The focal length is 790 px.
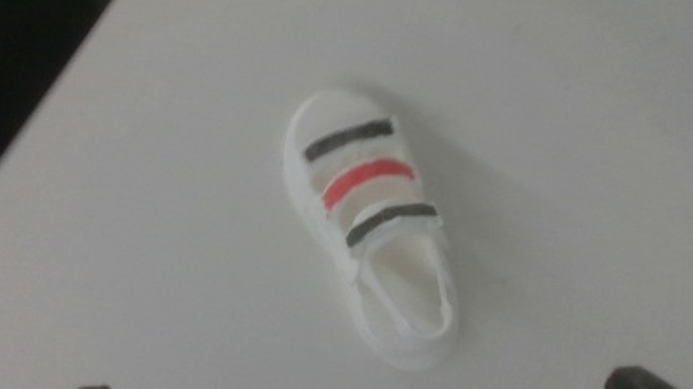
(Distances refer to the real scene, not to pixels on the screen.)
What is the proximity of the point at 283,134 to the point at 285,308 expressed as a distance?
8.1cm

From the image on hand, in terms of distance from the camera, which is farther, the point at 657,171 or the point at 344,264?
the point at 657,171

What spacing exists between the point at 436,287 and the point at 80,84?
0.186 m

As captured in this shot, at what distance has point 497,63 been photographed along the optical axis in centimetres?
38.7

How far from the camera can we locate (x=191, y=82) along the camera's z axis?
14.50 inches

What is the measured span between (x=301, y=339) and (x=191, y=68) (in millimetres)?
135

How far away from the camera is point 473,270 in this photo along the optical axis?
365 mm

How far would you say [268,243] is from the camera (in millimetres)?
357

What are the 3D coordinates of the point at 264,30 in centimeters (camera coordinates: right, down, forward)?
(-3.9, -7.8, 37.7)

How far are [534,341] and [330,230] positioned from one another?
112mm

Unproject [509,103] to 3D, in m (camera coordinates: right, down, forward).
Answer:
(0.079, -0.044, 0.384)

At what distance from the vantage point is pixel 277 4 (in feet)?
1.249

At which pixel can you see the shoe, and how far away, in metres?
(370,224), 0.314 metres

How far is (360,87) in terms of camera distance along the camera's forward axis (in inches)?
14.83

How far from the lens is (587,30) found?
396 mm

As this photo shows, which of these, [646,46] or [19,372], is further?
[646,46]

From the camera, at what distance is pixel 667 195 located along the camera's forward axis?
38.3 centimetres
